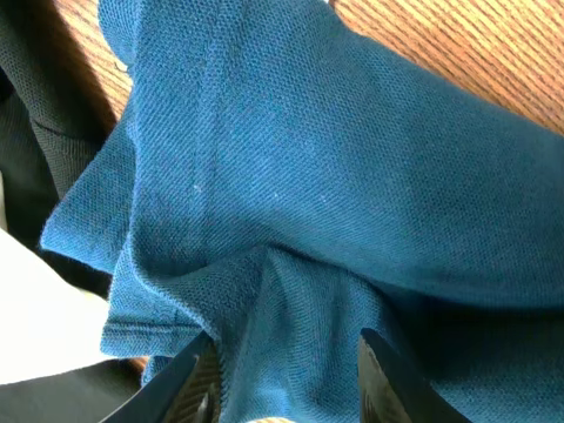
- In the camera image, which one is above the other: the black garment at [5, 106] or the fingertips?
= the black garment at [5, 106]
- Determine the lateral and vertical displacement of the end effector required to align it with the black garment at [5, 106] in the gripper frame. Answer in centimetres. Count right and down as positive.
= -9.3, -4.9
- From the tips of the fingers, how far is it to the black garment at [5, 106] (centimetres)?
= 11.9
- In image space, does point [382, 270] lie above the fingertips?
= yes
